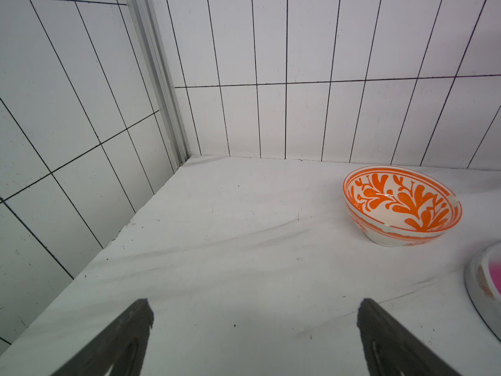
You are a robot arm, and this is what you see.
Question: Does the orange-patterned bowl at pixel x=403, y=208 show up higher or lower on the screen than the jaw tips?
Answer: higher

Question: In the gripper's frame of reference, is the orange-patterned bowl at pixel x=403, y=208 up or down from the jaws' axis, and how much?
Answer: 6 cm down

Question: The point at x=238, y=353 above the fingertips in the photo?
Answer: no

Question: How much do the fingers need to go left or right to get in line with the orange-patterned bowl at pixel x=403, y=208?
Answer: 20 cm right

